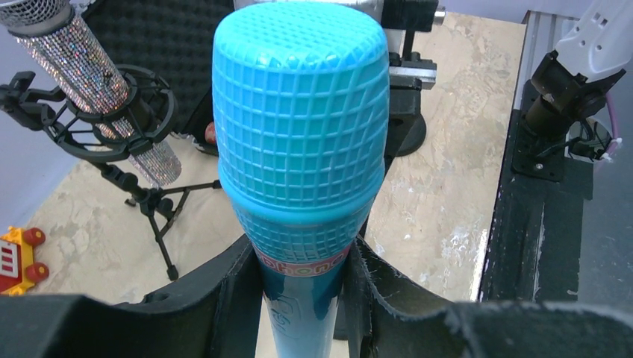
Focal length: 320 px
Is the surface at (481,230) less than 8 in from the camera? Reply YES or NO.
NO
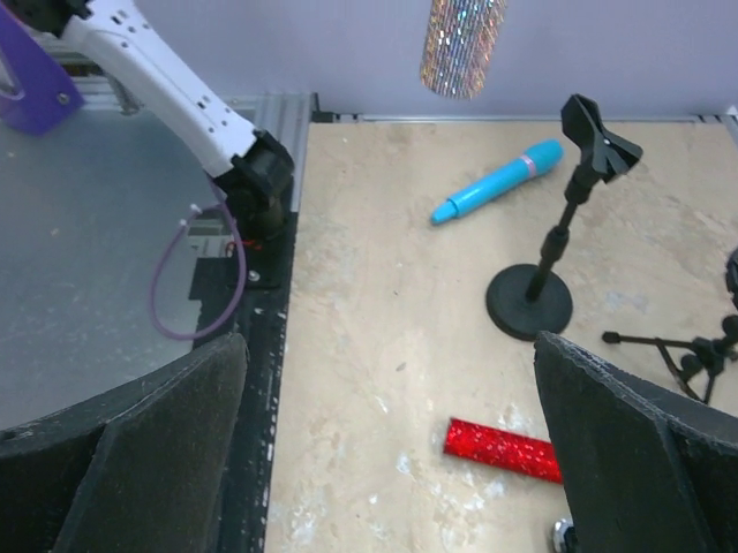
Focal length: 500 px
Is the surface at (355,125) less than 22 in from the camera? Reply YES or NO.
NO
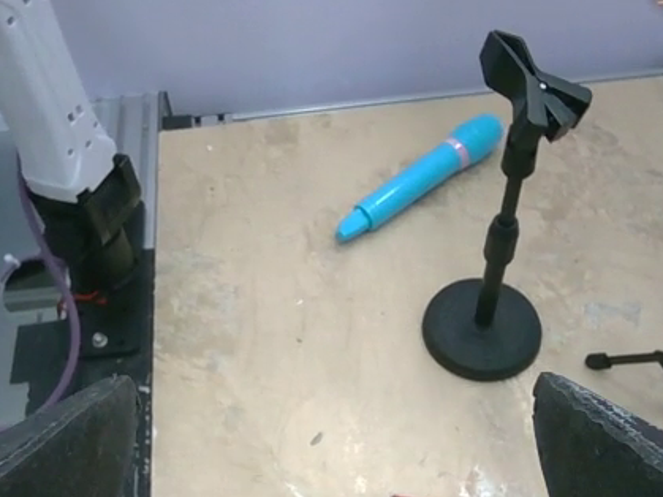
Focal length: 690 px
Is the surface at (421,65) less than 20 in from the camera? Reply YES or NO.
NO
